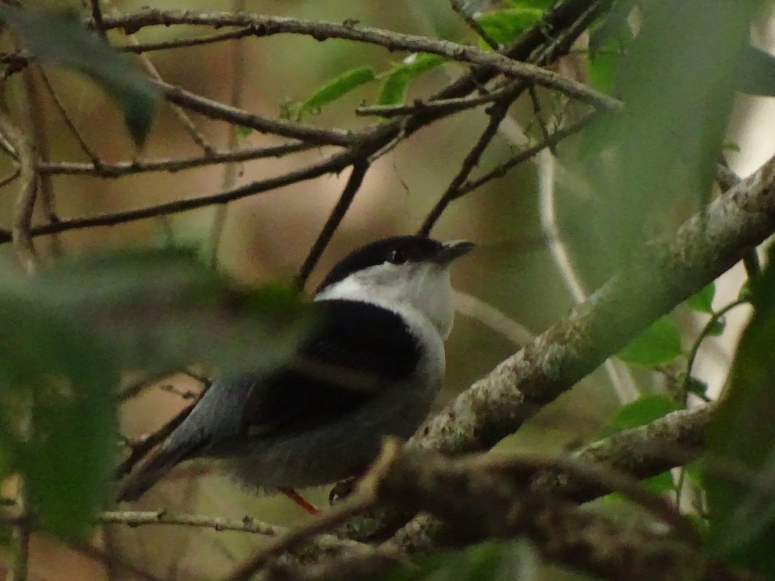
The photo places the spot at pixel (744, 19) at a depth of 17.3 centimeters.
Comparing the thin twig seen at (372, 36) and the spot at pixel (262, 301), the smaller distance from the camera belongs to the spot at pixel (262, 301).
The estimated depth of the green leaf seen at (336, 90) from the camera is 31.8 centimeters.
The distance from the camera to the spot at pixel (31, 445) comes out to 17.9 centimeters.
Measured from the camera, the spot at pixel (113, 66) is 19.2 centimeters away.
